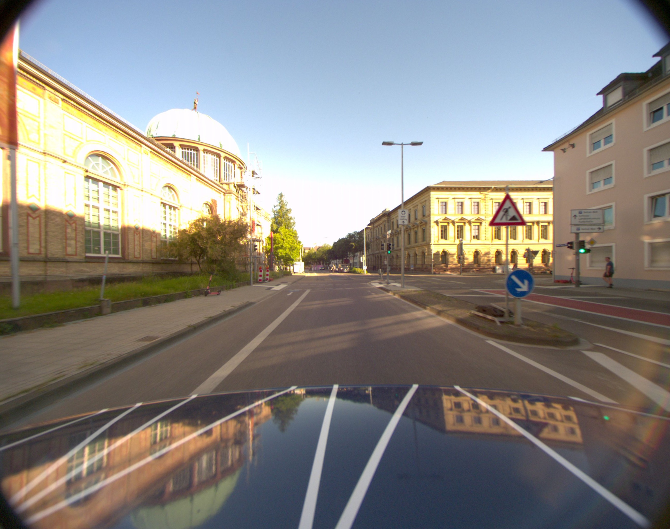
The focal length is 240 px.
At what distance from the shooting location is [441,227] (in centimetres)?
4431

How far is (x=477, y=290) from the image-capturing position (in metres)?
14.3

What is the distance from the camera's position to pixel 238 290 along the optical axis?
15.2 m

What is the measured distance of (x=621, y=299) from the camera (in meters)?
10.7

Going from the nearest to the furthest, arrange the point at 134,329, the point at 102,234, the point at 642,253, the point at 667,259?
the point at 134,329 → the point at 667,259 → the point at 642,253 → the point at 102,234

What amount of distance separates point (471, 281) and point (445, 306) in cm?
1653

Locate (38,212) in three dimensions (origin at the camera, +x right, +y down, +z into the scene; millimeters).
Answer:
(-12726, -2316, 10050)

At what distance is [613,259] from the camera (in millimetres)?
15108

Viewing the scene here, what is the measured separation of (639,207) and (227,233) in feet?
82.5

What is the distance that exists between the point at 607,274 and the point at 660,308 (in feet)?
24.4

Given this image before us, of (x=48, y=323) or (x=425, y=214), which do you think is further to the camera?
(x=425, y=214)

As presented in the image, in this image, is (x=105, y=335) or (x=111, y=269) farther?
(x=111, y=269)

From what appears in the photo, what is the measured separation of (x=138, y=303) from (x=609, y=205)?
26.3 m

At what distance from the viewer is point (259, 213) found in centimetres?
3528

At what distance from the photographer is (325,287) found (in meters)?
18.2

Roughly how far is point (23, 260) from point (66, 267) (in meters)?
1.49

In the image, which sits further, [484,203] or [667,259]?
[484,203]

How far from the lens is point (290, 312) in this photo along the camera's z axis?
28.5ft

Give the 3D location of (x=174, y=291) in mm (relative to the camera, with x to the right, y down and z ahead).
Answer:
(-7559, 1121, 10971)

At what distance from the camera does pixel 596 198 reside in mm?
16168

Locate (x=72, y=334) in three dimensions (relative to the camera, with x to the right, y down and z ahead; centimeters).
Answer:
(-634, 161, 566)

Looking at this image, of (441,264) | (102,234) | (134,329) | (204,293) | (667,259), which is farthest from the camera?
(441,264)

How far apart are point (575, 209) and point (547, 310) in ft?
50.6
